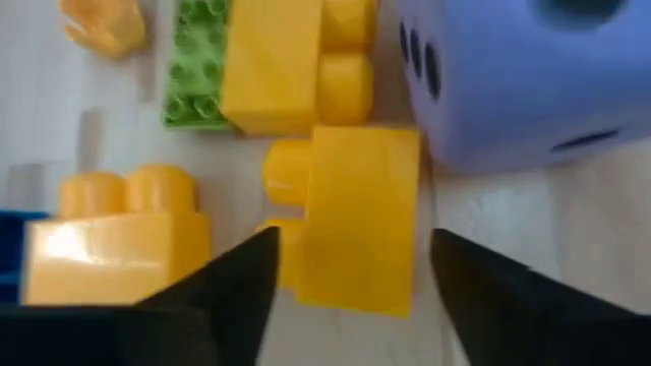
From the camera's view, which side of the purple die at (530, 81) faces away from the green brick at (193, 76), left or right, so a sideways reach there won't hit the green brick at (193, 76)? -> right
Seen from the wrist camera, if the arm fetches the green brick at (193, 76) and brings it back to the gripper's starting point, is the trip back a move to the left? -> no
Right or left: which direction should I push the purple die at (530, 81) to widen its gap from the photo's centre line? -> right
